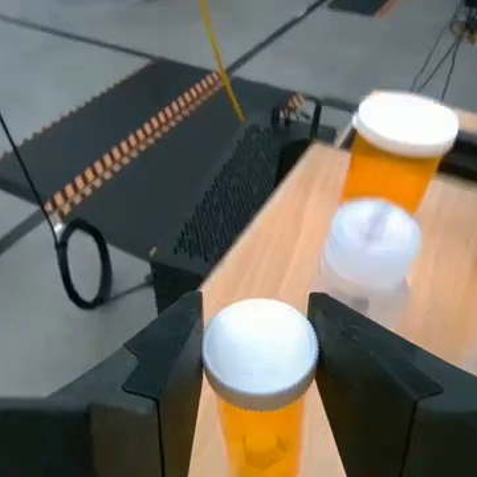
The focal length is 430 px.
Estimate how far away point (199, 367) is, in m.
0.094
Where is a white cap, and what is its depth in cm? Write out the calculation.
Pixel: (259, 342)
Edges: (260, 300), (260, 410)
Apparent span = 410 - 300 = 110 px
Physical span ≈ 2.5 cm
Distance from the camera = focal length * physical span / apparent span = 430 * 2.5 / 110 = 9.8 cm
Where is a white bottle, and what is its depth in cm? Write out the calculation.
Pixel: (371, 251)
Edges: (324, 246), (409, 271)
Apparent span = sqrt((409 - 324)^2 + (271 - 246)^2) = 89 px
Physical span ≈ 3.1 cm
Distance from the camera = focal length * physical span / apparent span = 430 * 3.1 / 89 = 15.0 cm
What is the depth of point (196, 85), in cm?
248.8
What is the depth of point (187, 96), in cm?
239.6
